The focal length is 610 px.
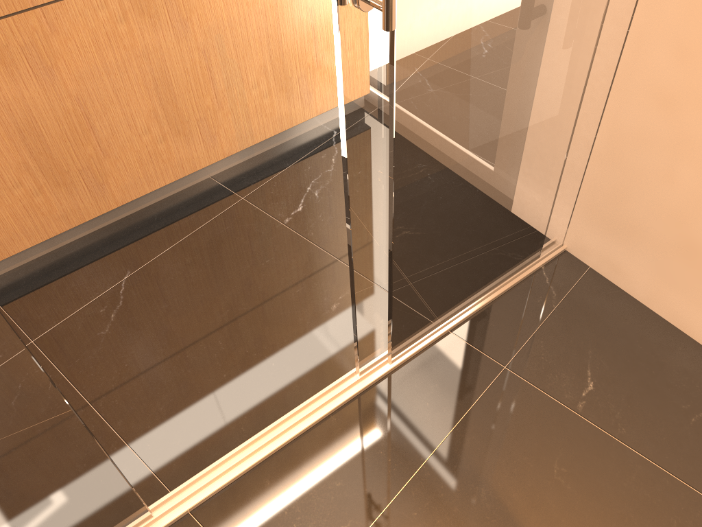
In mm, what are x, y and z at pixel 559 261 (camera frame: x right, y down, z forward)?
(802, -7, 2335)

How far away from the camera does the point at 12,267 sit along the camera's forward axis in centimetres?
242

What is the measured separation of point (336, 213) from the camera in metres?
2.57

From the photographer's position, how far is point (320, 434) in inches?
74.6

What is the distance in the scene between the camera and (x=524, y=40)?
1448 mm

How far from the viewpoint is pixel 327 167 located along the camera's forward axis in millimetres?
2782

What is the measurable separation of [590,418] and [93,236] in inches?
79.6

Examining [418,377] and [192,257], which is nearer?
[418,377]

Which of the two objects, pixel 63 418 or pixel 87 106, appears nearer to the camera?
pixel 63 418

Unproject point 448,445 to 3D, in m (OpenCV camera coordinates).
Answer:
(0.30, 0.55, 1.85)

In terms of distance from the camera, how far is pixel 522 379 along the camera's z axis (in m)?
2.00

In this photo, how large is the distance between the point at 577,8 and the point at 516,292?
1.04 m

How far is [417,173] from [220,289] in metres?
1.10

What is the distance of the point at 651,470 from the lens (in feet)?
5.82

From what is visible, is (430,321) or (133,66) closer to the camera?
(430,321)

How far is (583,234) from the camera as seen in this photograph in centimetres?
226

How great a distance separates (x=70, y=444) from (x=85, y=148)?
1.30 m

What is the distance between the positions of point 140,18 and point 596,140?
161 centimetres

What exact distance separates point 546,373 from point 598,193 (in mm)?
651

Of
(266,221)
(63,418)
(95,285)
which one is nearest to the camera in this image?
(63,418)

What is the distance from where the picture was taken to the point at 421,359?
6.77 ft

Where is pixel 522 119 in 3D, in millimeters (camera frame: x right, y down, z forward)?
(466, -390, 1649)

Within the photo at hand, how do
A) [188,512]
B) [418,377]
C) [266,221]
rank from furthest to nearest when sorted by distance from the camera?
[266,221]
[418,377]
[188,512]
